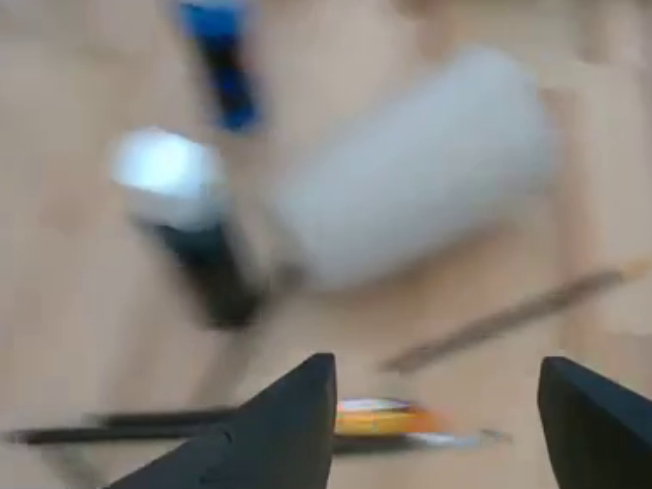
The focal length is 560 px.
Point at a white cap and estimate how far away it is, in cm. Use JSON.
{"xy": [167, 166], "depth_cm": 18.9}
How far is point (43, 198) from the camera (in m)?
0.305
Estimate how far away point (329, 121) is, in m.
0.340
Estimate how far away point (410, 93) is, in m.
0.250
